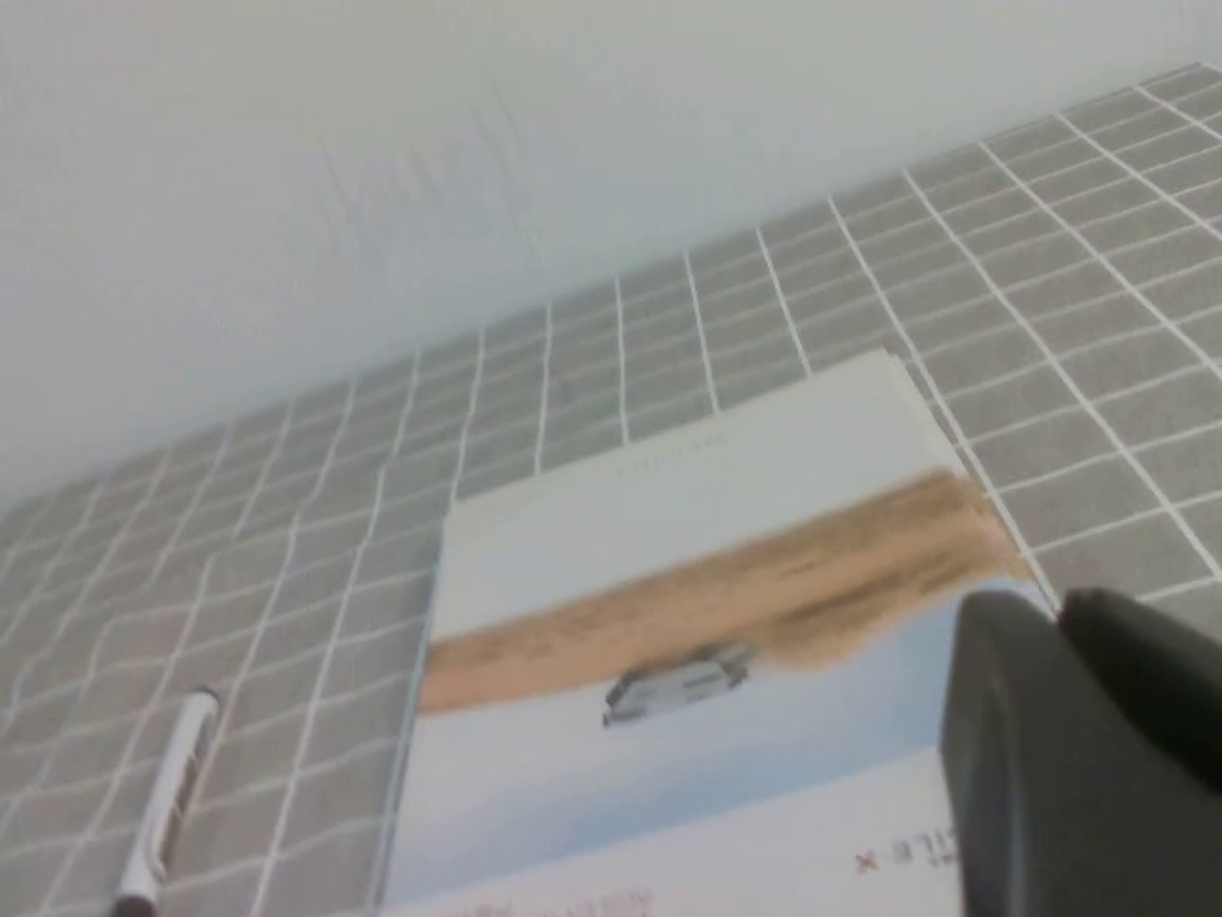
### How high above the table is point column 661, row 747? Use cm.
It's 1.9 centimeters up.

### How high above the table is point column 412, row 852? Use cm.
Its height is 1.8 centimeters.

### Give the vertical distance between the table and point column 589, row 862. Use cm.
Its height is 1.9 centimeters.

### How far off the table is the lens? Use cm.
It's 26.4 centimeters up.

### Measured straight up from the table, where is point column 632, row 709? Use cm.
Its height is 1.8 centimeters.

